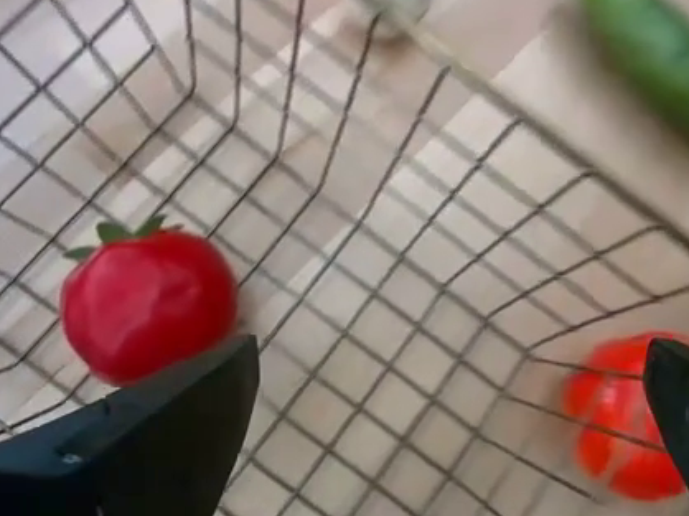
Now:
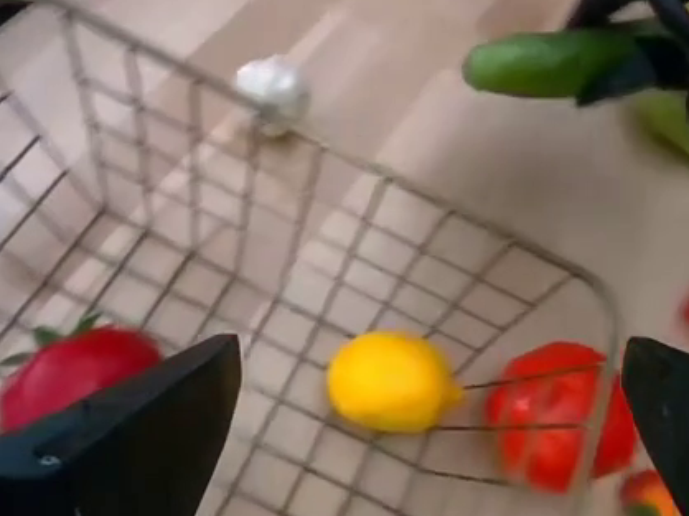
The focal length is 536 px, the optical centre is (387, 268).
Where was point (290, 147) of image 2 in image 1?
[400, 54]
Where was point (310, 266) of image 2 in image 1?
[400, 197]
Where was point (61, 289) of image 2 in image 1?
[140, 175]
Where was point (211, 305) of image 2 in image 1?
[288, 220]
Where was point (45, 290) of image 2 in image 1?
[124, 173]
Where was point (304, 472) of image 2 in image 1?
[358, 414]
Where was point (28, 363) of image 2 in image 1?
[91, 259]
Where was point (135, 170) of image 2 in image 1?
[229, 57]
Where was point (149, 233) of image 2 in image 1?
[234, 129]
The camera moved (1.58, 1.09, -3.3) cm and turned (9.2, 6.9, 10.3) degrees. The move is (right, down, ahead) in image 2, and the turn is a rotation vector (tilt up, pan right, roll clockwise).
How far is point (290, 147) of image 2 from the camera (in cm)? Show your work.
Same point in image 1: (400, 54)
Lens distortion: small
Without the rotation = (400, 54) rotated by (-9.2, -6.9, -10.3) degrees = (307, 154)
Parallax in x = 307 − 290 = 17 px
Pixels from centre = 307 − 387 = -80 px
Depth = (focal length × move right − pixels from centre × move ahead) ÷ parallax = (536 × 1.58 − (-80) × (-3.3)) ÷ 17 = (846.88 − 264) ÷ 17 = 582.88 ÷ 17 = 34.3 cm
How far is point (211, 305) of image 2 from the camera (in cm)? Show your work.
Same point in image 1: (288, 220)
Lens distortion: small
Without the rotation = (288, 220) rotated by (-9.2, -6.9, -10.3) degrees = (220, 331)
Parallax in y = 331 − 305 = 26 px
Pixels from centre = 331 − 268 = 63 px
Depth = (focal length × move down − pixels from centre × move ahead) ÷ parallax = (536 × 1.09 − 63 × (-3.3)) ÷ 26 = (584.24 − (-207.9)) ÷ 26 = 792.14 ÷ 26 = 30.5 cm
